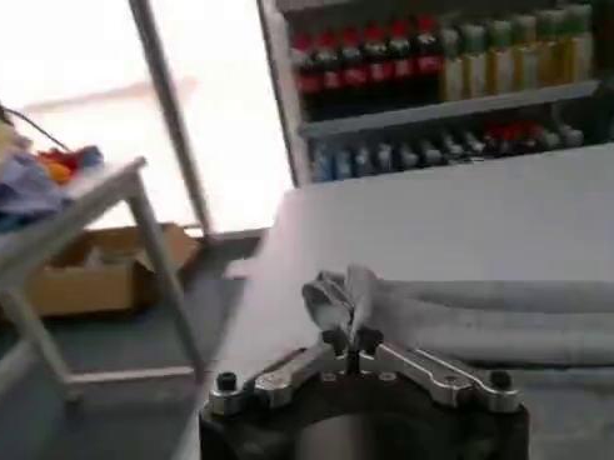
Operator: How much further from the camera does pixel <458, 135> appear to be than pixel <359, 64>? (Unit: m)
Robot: 0.19 m
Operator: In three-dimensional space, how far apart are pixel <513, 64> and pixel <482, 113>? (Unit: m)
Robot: 0.24 m
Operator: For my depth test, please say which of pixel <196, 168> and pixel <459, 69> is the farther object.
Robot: pixel <196, 168>
